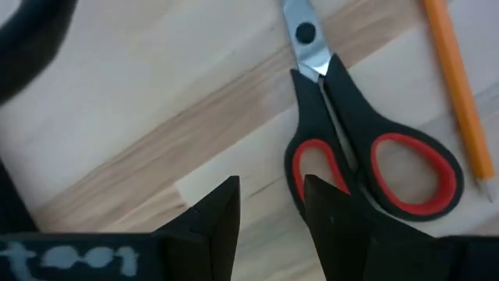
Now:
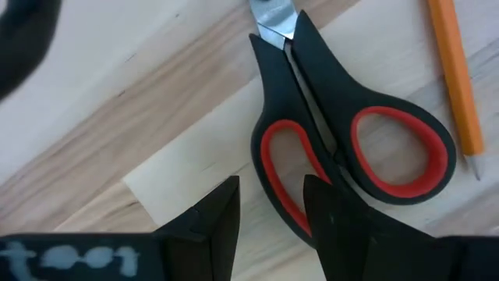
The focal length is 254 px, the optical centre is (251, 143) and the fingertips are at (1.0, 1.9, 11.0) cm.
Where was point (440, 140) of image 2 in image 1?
[451, 164]
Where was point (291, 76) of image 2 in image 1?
[322, 103]
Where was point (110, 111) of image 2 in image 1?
[169, 127]
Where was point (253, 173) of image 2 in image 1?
[284, 185]
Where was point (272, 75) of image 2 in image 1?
[306, 101]
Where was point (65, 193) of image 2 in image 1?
[124, 194]
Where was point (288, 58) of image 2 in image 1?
[320, 89]
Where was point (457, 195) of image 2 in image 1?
[472, 215]
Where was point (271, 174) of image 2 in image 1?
[300, 187]
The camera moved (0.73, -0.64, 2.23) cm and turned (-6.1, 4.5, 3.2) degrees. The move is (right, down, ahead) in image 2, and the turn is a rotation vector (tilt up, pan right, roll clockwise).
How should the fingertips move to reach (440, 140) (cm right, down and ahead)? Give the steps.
Same point in image 1: (451, 164)
Lens distortion: small
Corrected for the turn = (451, 164) rotated by (6.1, -4.5, -3.2) degrees = (420, 126)
Parallax in x = 420 − 440 = -20 px
Pixels from centre = 420 − 251 = 169 px
Depth = (focal length × move right − pixels from centre × move ahead) / parallax = (254 × 0.73 − 169 × 2.23) / (-20) = (185.42 − 376.87) / (-20) = -191.45 / (-20) = 9.6 cm
Right of the camera ≈ 7.3 cm
Down from the camera ≈ -0.1 cm
Offset = (right, down, depth) − fingertips = (7.3, -0.1, 9.6) − (1.0, 1.9, 11.0) = (6.3, -2.0, -1.4) cm
If I closed now, would that point be between the fingertips? no
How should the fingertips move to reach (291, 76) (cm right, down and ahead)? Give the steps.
Same point in image 1: (322, 103)
Lens distortion: small
Corrected for the turn = (322, 103) rotated by (6.1, -4.5, -3.2) degrees = (299, 72)
Parallax in x = 299 − 291 = 8 px, too small to triangulate
Depth by eye ≈ 10.1 cm
Right of the camera = (x − centre x) × depth / focal length = (291 − 251) × 10.1 / 254 = 1.6 cm
Down from the camera = (y − centre y) × depth / focal length = (76 − 143) × 10.1 / 254 = -2.7 cm
Offset = (right, down, depth) − fingertips = (1.6, -2.7, 10.1) − (1.0, 1.9, 11.0) = (0.6, -4.6, -0.9) cm
If I closed now, would that point be between the fingertips? no
